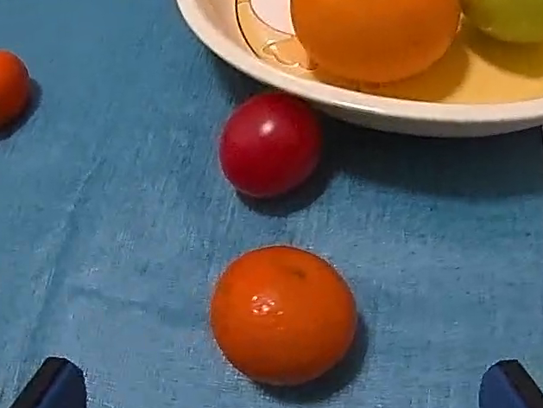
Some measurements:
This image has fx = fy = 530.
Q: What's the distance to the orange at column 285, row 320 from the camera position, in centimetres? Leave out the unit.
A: 12.2
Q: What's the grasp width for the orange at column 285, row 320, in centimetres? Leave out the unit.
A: 3.6
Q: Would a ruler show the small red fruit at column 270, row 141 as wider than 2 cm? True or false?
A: True.
